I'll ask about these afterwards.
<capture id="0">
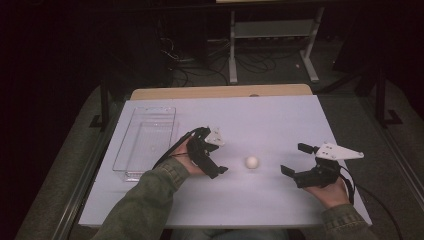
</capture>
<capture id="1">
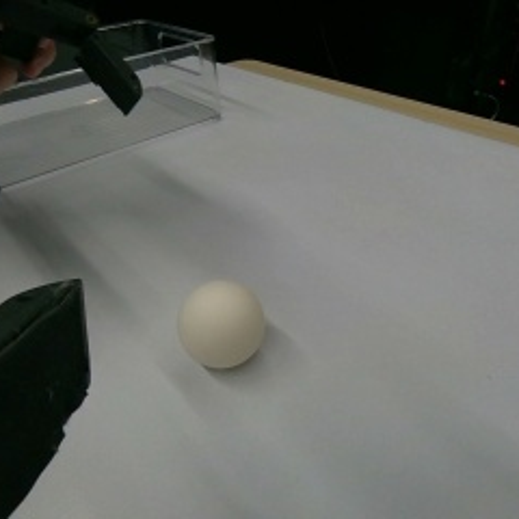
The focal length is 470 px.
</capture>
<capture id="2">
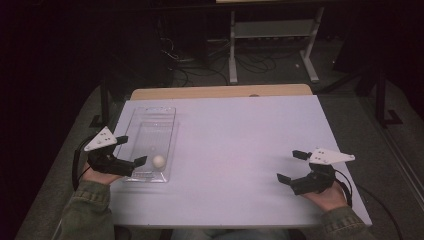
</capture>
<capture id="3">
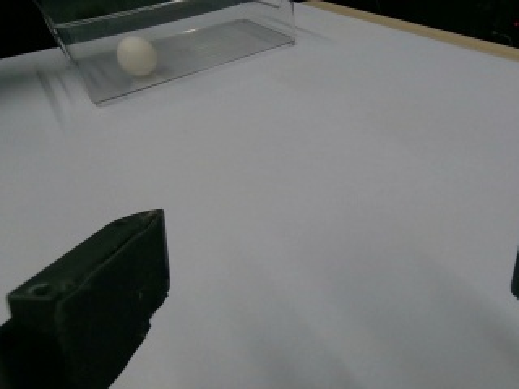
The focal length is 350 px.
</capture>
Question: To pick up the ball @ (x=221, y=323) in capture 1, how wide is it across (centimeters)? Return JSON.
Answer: {"result_cm": 3.9}

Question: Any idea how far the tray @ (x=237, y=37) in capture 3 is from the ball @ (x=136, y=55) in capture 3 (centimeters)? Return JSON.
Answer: {"result_cm": 13.3}

